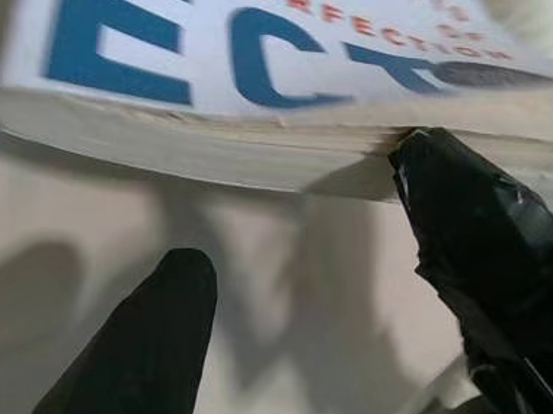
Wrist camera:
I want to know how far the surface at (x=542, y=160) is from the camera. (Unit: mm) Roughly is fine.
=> 157 mm or so.
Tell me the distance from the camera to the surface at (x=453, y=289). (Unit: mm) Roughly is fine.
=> Somewhere near 128 mm.
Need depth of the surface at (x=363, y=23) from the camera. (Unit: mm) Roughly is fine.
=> 167 mm.
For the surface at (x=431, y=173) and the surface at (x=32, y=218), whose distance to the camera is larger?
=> I think the surface at (x=32, y=218).
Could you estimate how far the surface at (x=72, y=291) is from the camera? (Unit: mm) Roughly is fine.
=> The surface at (x=72, y=291) sits about 146 mm away.
